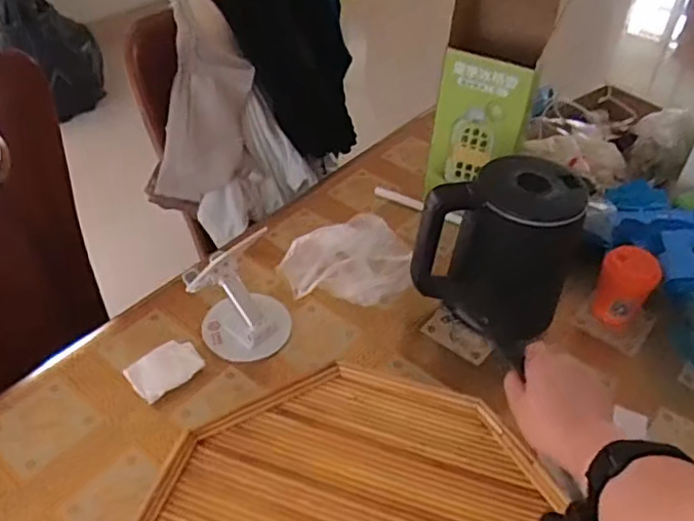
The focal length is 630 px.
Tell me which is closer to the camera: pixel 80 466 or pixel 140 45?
pixel 80 466

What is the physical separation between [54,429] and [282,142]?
2.053ft

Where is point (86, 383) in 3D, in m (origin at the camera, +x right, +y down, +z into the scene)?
(-0.263, 0.124, 0.638)

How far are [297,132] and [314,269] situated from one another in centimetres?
43.8

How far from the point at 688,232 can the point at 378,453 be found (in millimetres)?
454

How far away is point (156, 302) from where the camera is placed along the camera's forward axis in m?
0.739

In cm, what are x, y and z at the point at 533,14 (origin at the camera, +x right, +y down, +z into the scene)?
(20.0, -26.3, 67.7)

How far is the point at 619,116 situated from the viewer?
1.040 m

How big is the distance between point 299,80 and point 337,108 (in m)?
0.140

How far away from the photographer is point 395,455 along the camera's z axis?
0.567 m

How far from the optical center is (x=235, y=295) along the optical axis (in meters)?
0.670

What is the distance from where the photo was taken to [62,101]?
7.838ft

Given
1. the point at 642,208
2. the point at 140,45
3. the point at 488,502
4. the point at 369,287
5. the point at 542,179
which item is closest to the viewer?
the point at 488,502

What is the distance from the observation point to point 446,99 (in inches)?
29.75

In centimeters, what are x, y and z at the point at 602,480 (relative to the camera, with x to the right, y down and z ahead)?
(15.3, 13.2, 37.8)

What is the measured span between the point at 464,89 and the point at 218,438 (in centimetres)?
47.0

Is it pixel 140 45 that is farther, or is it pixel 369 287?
pixel 140 45

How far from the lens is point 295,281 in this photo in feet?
2.317

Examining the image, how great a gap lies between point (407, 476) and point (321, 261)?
0.262m

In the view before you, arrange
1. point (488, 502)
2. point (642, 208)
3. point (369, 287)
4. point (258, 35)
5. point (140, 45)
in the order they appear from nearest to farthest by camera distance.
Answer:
point (488, 502) → point (369, 287) → point (642, 208) → point (140, 45) → point (258, 35)

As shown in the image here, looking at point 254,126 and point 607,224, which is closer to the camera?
point 607,224

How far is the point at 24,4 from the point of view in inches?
89.93

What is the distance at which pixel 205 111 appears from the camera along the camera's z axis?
0.979 m
